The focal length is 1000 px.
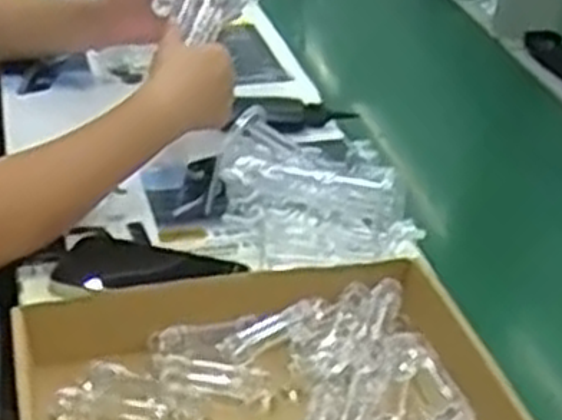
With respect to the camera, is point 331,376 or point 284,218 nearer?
point 331,376

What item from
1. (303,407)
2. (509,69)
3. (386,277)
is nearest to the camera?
(303,407)

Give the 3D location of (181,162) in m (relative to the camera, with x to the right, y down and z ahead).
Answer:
(-0.097, -0.046, 0.985)

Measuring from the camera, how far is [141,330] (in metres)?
0.744

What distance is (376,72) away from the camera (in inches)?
62.42

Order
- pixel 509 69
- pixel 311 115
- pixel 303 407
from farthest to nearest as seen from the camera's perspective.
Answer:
pixel 509 69 → pixel 311 115 → pixel 303 407

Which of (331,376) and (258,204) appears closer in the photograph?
(331,376)

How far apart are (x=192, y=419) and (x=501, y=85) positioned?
1.031 meters

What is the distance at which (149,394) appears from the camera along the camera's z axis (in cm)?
69.7

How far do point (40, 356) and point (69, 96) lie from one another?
473 mm

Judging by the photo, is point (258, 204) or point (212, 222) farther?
point (212, 222)

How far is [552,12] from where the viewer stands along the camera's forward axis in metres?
1.345

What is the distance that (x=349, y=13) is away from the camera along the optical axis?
1557 mm

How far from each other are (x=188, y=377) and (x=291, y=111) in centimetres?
41.8

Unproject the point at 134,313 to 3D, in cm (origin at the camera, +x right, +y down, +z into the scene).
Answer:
(-10.7, 7.6, 74.1)

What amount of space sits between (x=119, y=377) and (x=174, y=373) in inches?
1.50

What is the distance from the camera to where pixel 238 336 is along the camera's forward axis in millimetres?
742

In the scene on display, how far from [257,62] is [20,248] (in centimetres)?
44.2

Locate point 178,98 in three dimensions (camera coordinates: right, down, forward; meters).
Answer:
(-0.090, -0.099, 0.893)

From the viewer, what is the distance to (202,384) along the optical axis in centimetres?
70.8

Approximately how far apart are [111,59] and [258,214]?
0.425 meters

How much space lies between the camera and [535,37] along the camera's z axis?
130.5cm

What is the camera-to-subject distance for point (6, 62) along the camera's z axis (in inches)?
44.92
